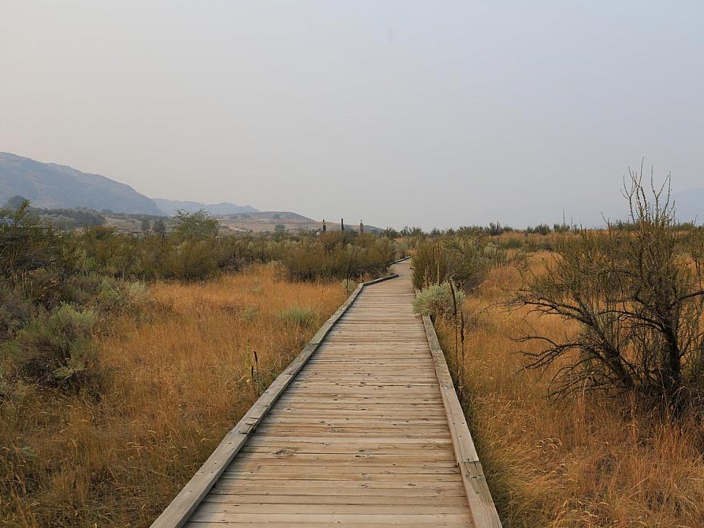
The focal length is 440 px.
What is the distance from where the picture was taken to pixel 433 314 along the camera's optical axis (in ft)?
29.2

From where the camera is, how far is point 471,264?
13149 millimetres

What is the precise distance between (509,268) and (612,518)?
13459 mm

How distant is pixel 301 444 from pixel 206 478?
0.86 metres

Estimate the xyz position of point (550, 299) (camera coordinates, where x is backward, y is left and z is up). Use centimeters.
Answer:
(-458, -213, -39)

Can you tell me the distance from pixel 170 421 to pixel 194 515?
1.74 meters

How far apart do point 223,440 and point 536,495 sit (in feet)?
8.33

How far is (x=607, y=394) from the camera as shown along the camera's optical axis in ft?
15.4

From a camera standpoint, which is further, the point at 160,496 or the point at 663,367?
the point at 663,367

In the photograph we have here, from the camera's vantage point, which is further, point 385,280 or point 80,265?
point 385,280

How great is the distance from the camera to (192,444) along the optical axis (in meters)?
3.98

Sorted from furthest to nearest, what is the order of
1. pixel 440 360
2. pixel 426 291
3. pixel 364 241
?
pixel 364 241
pixel 426 291
pixel 440 360

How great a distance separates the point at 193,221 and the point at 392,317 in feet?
65.4

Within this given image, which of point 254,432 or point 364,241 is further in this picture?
point 364,241

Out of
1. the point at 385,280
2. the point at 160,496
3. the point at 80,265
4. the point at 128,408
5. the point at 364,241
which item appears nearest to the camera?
the point at 160,496

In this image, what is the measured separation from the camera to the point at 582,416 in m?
4.42

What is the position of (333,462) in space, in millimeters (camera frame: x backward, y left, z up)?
(-3424, 143, -1552)

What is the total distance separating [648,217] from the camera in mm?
4089

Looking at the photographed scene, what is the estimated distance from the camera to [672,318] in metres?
4.02

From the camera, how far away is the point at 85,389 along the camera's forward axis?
506 cm

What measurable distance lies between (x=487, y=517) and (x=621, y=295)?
9.57 ft

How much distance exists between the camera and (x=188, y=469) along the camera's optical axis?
3.71 m

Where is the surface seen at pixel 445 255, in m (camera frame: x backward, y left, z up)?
(-12.27, -2.66, 0.23)
